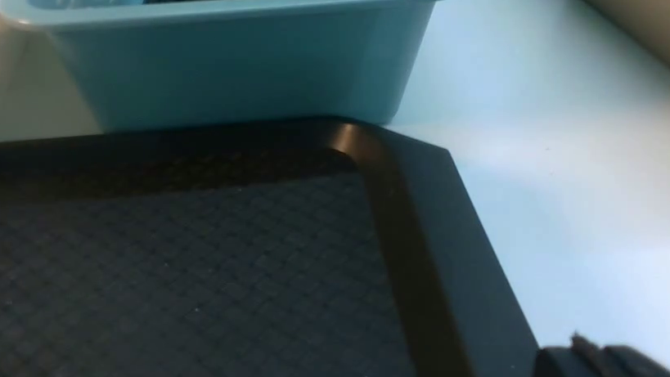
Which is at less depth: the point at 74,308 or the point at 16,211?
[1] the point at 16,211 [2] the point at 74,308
2
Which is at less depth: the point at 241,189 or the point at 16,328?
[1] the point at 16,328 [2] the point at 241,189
1
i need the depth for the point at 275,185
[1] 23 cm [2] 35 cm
2
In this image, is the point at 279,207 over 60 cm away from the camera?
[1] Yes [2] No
2
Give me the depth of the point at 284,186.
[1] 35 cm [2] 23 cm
1
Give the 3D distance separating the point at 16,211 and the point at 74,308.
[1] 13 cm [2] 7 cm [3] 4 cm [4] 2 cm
2
